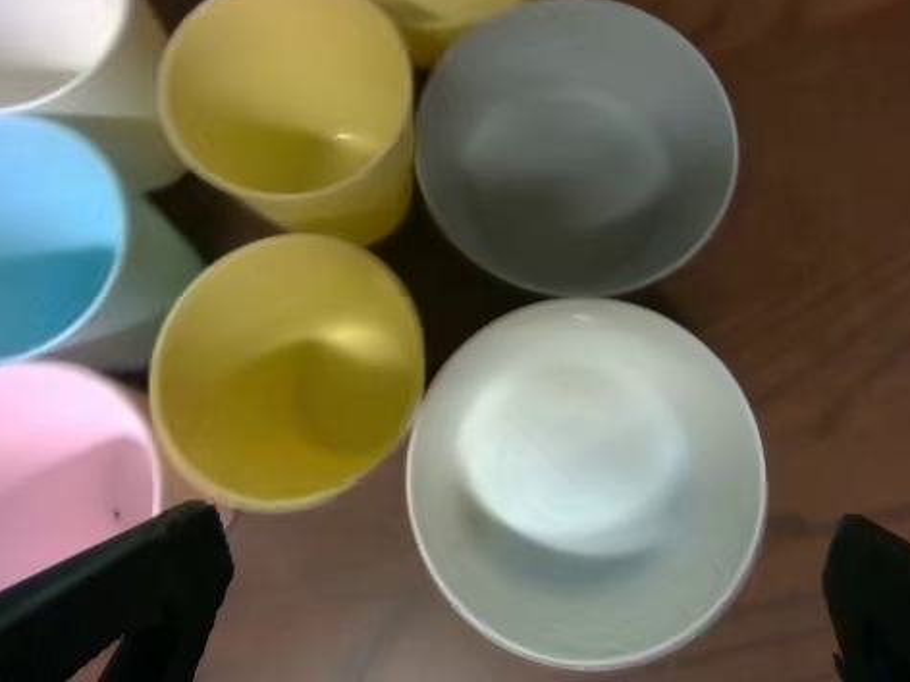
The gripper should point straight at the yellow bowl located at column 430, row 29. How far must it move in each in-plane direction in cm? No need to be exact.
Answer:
3cm left and 8cm up, roughly.
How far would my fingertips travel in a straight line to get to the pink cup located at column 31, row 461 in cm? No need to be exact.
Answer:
Distance is 20cm.
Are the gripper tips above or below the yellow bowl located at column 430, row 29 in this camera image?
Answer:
In the camera image, the gripper tips are below the yellow bowl located at column 430, row 29.
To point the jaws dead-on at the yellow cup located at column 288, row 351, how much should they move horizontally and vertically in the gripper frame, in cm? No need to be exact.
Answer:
You'd move 9cm left and 4cm down.
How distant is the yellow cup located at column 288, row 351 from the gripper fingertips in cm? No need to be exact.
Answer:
It's 17cm.
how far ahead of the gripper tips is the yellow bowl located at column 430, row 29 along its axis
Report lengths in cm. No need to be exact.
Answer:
The yellow bowl located at column 430, row 29: 20cm.
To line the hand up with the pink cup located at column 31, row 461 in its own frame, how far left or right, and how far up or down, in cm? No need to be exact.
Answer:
The gripper should go 16cm left and 6cm down.
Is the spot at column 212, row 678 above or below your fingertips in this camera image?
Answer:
The spot at column 212, row 678 appears below the fingertips in the camera image.
